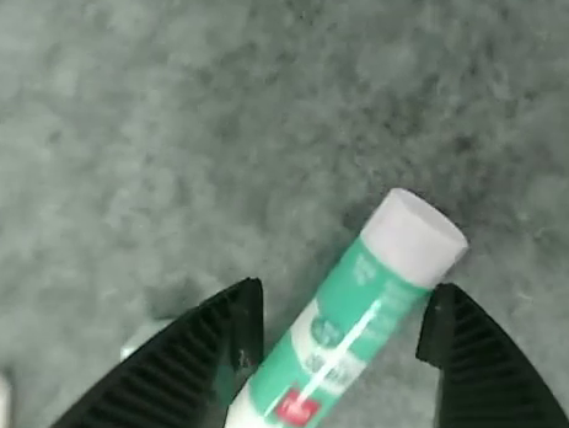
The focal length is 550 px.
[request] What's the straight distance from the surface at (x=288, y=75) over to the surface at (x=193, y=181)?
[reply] 3.5 cm.
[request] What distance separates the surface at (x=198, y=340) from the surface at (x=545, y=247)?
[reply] 7.9 cm.
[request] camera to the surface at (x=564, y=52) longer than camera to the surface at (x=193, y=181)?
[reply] No.
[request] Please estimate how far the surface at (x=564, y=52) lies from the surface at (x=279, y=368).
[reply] 9.3 cm.
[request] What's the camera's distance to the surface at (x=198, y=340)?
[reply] 10.8 cm.
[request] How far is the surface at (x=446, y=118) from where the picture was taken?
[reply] 12.2 cm.
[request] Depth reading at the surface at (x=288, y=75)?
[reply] 12.6 cm.
